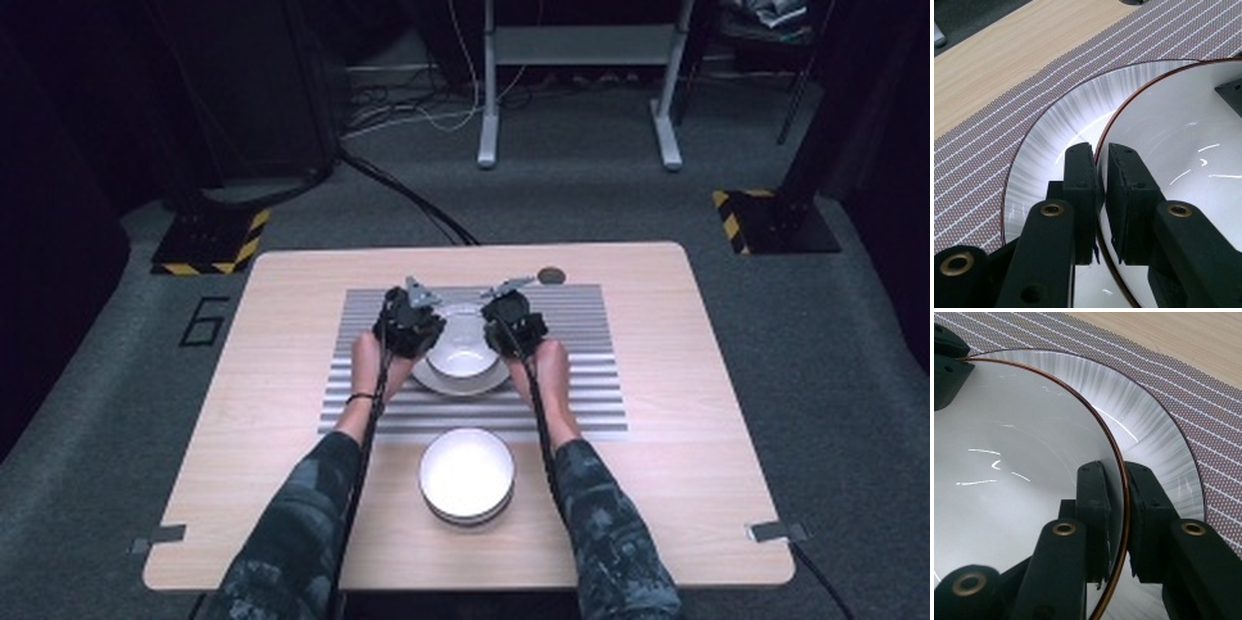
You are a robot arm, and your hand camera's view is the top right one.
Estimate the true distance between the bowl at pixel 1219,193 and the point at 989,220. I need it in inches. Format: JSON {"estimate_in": 5.4}
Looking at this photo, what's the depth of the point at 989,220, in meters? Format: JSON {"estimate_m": 0.176}
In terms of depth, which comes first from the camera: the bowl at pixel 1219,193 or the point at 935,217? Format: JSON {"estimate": "bowl at pixel 1219,193"}
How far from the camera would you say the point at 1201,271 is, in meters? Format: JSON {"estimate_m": 0.051}
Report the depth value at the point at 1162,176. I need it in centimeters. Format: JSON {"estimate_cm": 15.2}
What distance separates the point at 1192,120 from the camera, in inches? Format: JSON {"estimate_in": 5.3}
